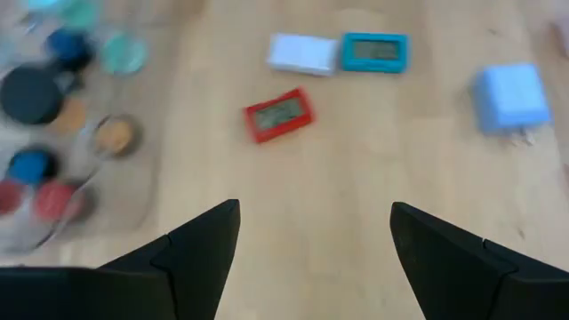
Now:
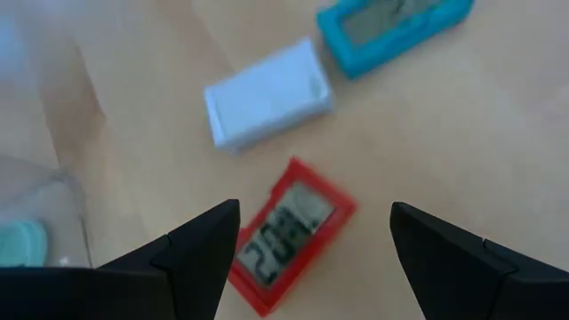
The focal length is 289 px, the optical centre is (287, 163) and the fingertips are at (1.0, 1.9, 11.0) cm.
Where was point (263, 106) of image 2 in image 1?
[298, 57]
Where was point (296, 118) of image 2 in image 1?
[310, 71]
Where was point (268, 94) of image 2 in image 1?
[304, 54]
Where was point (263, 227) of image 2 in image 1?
[272, 107]
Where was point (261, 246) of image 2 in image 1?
[267, 114]
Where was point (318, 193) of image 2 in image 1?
[301, 106]
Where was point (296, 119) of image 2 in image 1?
[309, 72]
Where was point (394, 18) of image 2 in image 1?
[373, 54]
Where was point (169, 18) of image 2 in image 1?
out of view
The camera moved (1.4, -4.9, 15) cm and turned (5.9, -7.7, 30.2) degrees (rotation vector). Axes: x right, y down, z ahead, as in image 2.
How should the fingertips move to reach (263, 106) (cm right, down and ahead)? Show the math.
In image 1: (298, 57)
Lens distortion: small
Corrected for the turn = (298, 57) rotated by (-5.9, 7.7, -30.2) degrees = (289, 87)
Disparity in x = 289 − 263 = 26 px
Pixels from centre = 289 − 287 = 2 px
Depth = (focal length × move right − pixels from centre × move ahead) ÷ disparity = (289 × 1.4 − 2 × 15) ÷ 26 = (404.6 − 30) ÷ 26 = 374.6 ÷ 26 = 14.4 cm
Right of the camera = (x − centre x) × depth ÷ focal length = (263 − 287) × 14.4 ÷ 289 = -1.2 cm
Down from the camera = (y − centre y) × depth ÷ focal length = (106 − 163) × 14.4 ÷ 289 = -2.8 cm
Offset = (right, down, depth) − fingertips = (-1.2, -2.8, 14.4) − (1.0, 1.9, 11.0) = (-2.2, -4.7, 3.4) cm
Between the fingers? no
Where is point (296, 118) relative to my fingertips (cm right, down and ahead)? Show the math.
In image 1: (310, 71)
Lens distortion: small
Corrected for the turn = (310, 71) rotated by (-5.9, 7.7, -30.2) degrees = (305, 92)
Disparity in y = 92 − 118 = -26 px
Pixels from centre = 92 − 163 = -71 px
Depth = (focal length × move down − pixels from centre × move ahead) ÷ disparity = (289 × (-4.9) − (-71) × 15) ÷ (-26) = (-1416.1 − (-1065)) ÷ (-26) = -351.1 ÷ (-26) = 13.5 cm
Right of the camera = (x − centre x) × depth ÷ focal length = (296 − 287) × 13.5 ÷ 289 = 0.4 cm
Down from the camera = (y − centre y) × depth ÷ focal length = (118 − 163) × 13.5 ÷ 289 = -2.1 cm
Offset = (right, down, depth) − fingertips = (0.4, -2.1, 13.5) − (1.0, 1.9, 11.0) = (-0.6, -4.0, 2.5) cm
Between the fingers? no
